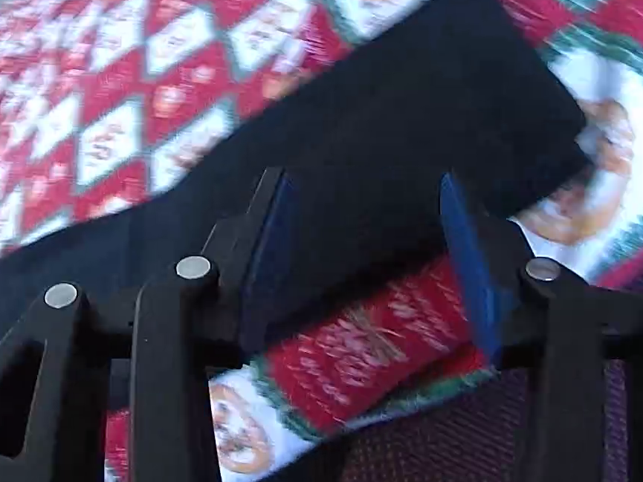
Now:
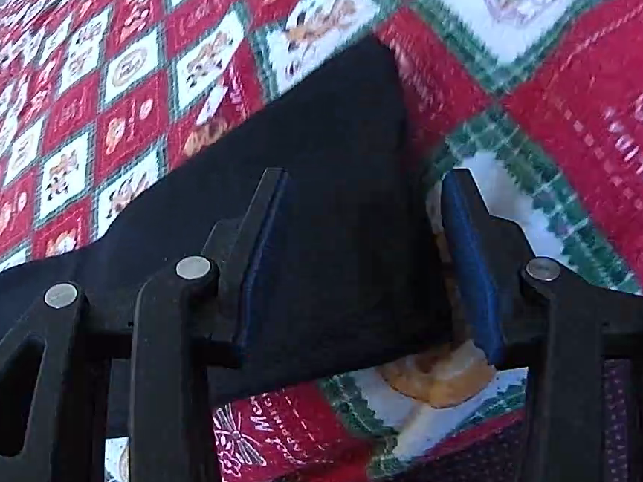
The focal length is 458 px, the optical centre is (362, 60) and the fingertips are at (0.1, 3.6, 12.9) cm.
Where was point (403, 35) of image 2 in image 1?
out of view
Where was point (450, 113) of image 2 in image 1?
[545, 24]
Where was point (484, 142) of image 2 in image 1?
[577, 39]
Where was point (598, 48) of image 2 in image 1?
out of view
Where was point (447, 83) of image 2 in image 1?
[537, 4]
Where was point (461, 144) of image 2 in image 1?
[559, 42]
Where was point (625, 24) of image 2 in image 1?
out of view
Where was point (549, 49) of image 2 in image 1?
out of view
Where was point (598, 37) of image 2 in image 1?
out of view
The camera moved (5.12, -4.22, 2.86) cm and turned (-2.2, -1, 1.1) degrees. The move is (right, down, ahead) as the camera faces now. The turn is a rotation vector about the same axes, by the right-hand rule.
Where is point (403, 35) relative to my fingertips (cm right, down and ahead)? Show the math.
Match in image 1: out of view, so can't triangulate
Estimated depth: about 21.1 cm
Right of the camera = (x - centre x) * depth / focal length = (403 - 362) * 21.1 / 458 = 1.9 cm
Down from the camera = (y - centre y) * depth / focal length = (35 - 60) * 21.1 / 458 = -1.2 cm
Offset = (right, down, depth) - fingertips = (1.9, -1.2, 21.1) - (0.1, 3.6, 12.9) = (1.8, -4.8, 8.2) cm
If I closed now, would that point be between the fingertips? no
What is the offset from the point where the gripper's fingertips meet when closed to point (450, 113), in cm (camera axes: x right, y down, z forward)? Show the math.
Match in image 1: (545, 24)
Lens distortion: small
Corrected for the turn = (545, 24) rotated by (2.2, 1, -1.1) degrees = (554, 2)
Shift in y = 2 - 113 = -111 px
Pixels from centre = 2 - 60 = -58 px
Depth = (focal length * move down - pixels from centre * move ahead) / shift = (458 * (-4.22) - (-58) * 2.86) / (-111) = (-1932.76 - (-165.88)) / (-111) = -1766.88 / (-111) = 15.9 cm
Right of the camera = (x - centre x) * depth / focal length = (450 - 362) * 15.9 / 458 = 3.1 cm
Down from the camera = (y - centre y) * depth / focal length = (113 - 60) * 15.9 / 458 = 1.8 cm
Offset = (right, down, depth) - fingertips = (3.1, 1.8, 15.9) - (0.1, 3.6, 12.9) = (3.0, -1.8, 3.0) cm
If I closed now, would that point be between the fingertips? no
